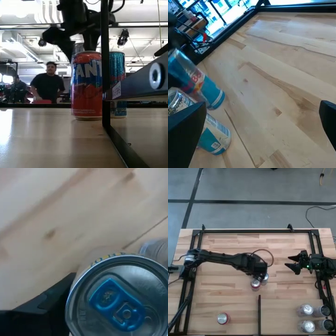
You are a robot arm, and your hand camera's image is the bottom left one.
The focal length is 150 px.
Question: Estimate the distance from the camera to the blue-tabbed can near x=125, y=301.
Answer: About 62 mm

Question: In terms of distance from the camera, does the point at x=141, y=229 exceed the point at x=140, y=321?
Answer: Yes

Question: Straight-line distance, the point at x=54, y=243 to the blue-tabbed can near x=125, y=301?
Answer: About 188 mm

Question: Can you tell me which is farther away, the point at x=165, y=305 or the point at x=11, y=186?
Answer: The point at x=11, y=186

